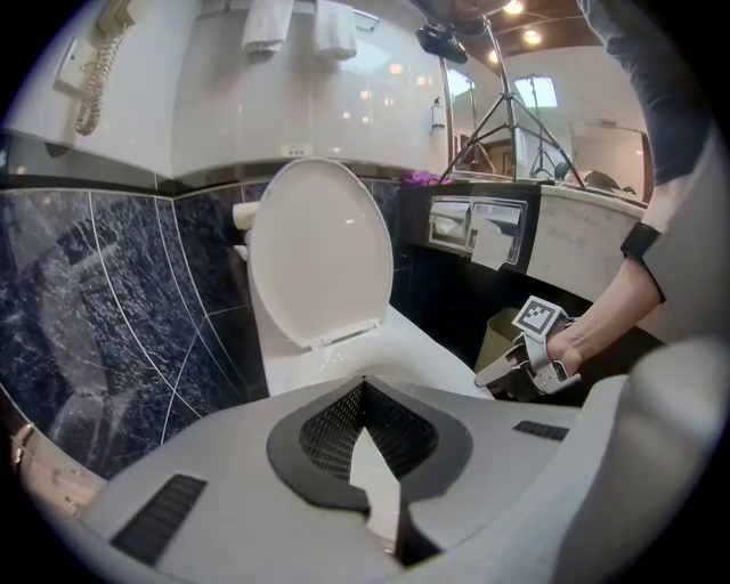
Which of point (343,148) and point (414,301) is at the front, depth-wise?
point (343,148)

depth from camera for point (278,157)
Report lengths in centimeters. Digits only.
43.6

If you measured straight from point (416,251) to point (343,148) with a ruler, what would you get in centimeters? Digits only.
57.5

